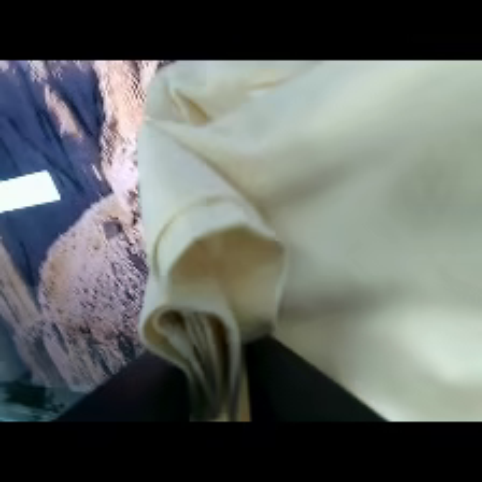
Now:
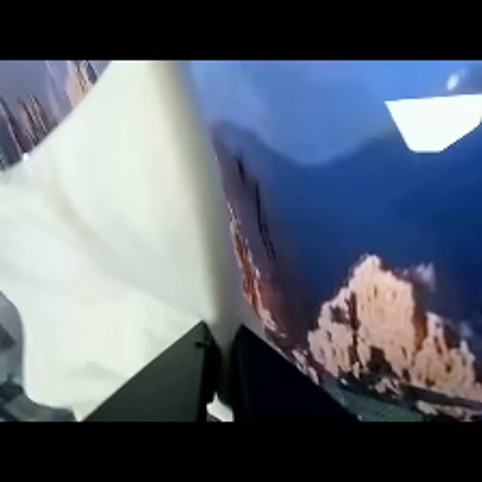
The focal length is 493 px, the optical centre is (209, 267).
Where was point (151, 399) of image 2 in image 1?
on the gripper
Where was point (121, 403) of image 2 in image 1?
on the gripper
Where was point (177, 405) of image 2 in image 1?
on the gripper
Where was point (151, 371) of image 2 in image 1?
on the gripper
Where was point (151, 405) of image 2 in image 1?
on the gripper
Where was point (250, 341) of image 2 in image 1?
on the gripper
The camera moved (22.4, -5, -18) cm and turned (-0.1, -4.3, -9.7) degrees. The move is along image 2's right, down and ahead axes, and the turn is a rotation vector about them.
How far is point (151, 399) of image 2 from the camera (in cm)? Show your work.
In image 1: it moves with the camera, so can't triangulate
Depth by eye ≈ 10.7 cm
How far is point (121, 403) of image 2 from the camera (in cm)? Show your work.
In image 1: it moves with the camera, so can't triangulate
Depth by eye ≈ 10.6 cm
